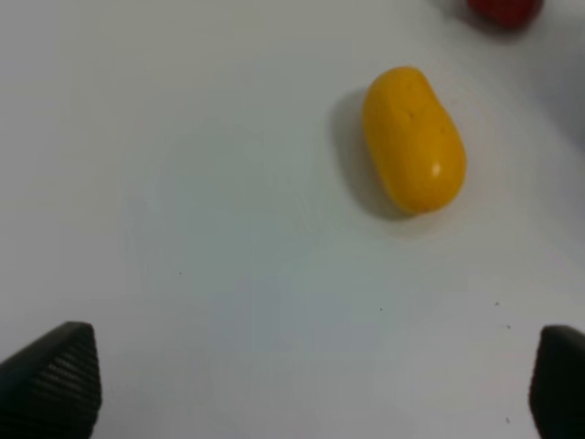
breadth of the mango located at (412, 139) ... 2.3 in
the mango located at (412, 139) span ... 4.1 in
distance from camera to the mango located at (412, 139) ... 14.1 in
